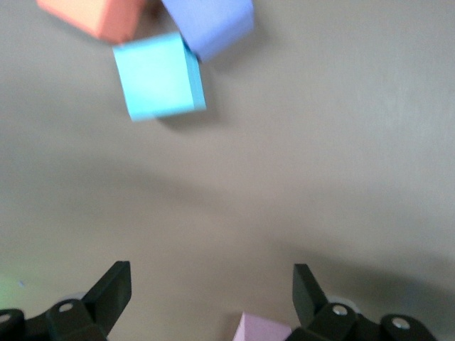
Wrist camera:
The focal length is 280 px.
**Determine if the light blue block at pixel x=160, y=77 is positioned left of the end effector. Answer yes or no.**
yes

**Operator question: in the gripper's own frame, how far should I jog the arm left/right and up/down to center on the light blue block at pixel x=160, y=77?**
0.050 m to the left, 0.138 m up

